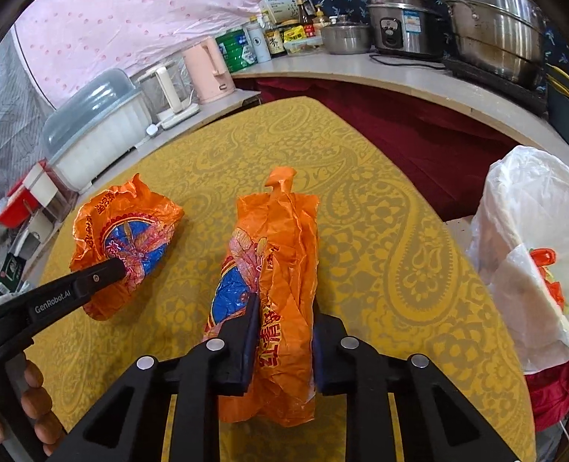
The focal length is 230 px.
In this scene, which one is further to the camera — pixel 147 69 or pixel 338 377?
pixel 147 69

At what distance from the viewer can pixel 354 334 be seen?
0.128 m

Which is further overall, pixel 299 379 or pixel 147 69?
pixel 147 69

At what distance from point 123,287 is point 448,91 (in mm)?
533

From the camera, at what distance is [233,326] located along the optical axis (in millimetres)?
88

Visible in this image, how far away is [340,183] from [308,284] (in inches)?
5.51

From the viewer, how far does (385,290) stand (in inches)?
5.51

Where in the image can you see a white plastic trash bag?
(525, 234)

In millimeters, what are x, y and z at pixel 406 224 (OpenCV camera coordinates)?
(98, -6, 169)

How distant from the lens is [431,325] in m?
0.116

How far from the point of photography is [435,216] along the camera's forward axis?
0.550 ft

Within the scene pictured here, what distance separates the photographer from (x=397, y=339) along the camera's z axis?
0.118 meters

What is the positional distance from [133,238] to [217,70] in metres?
0.728

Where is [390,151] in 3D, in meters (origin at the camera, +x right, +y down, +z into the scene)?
(0.283, -0.216, 0.552)

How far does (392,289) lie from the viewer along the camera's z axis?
5.47 inches

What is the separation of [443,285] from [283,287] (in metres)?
0.113

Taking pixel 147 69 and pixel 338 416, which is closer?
pixel 338 416

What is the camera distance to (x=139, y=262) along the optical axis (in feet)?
0.565
